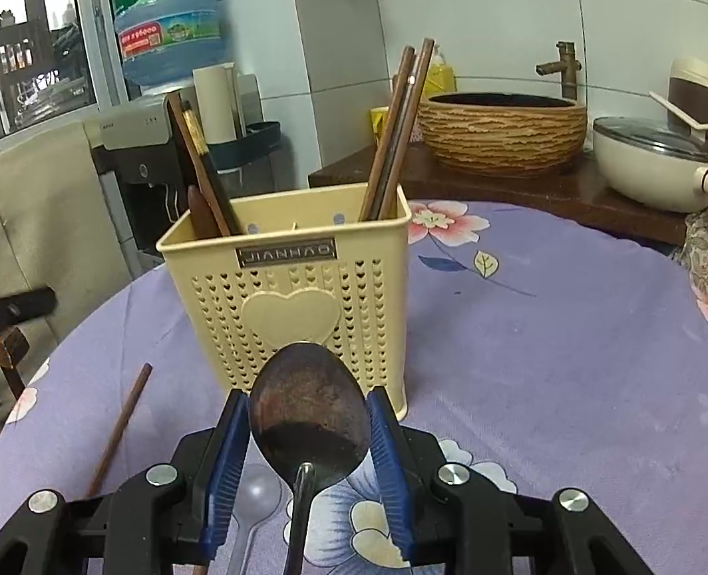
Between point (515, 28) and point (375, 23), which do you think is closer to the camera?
point (515, 28)

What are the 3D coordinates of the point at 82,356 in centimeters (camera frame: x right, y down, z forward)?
(-29.9, 7.7, 37.7)

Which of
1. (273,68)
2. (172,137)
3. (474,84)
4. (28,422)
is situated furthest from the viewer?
(474,84)

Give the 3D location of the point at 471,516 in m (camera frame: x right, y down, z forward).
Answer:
(0.023, 0.043, 0.066)

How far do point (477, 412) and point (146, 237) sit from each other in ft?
3.359

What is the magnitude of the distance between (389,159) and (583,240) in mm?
362

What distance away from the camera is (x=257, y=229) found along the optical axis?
0.903 feet

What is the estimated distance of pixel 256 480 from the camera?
0.237 metres

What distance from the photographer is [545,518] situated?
0.070 metres

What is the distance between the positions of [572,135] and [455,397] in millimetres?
641

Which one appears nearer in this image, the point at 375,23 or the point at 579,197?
the point at 579,197

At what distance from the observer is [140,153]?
82.4cm

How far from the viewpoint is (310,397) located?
0.112 metres

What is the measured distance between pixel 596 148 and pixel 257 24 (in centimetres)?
79.5

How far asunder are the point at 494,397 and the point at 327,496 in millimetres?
144

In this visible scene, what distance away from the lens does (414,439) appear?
97 millimetres

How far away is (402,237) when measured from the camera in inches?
8.23

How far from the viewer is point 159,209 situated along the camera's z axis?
982mm

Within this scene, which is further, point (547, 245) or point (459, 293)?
point (547, 245)

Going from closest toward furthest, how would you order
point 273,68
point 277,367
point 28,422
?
point 277,367, point 28,422, point 273,68

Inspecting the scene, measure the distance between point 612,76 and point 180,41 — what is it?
106.3 centimetres

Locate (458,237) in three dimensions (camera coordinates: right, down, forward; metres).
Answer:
(0.139, -0.065, 0.529)

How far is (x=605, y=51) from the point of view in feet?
2.560
